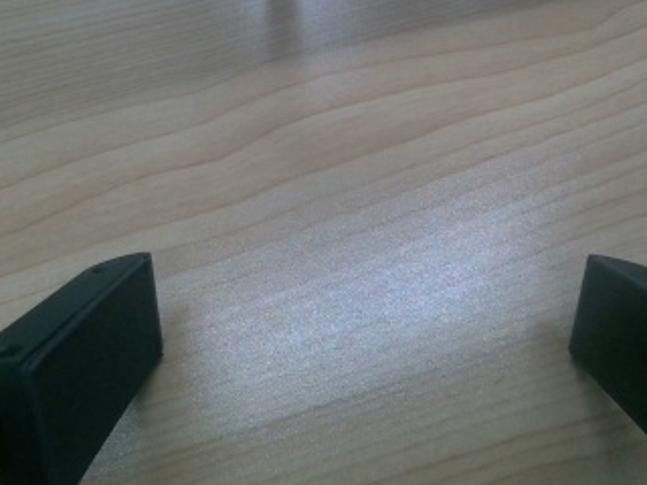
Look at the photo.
The real-world distance between the surface at (41, 184) and the surface at (490, 445) is approximately five inches.
Of the surface at (304, 374) and the surface at (41, 184), the one sitting further away is the surface at (41, 184).
The camera depth at the surface at (490, 445) is four inches.
Between the surface at (288, 415) and the surface at (21, 154), the one closer to the camera is the surface at (288, 415).
The estimated distance from the surface at (544, 261) to the surface at (21, 154) is six inches.
The surface at (148, 239) has a depth from the camera of four inches.
The surface at (304, 374) and the surface at (148, 239) sit about two inches from each other.
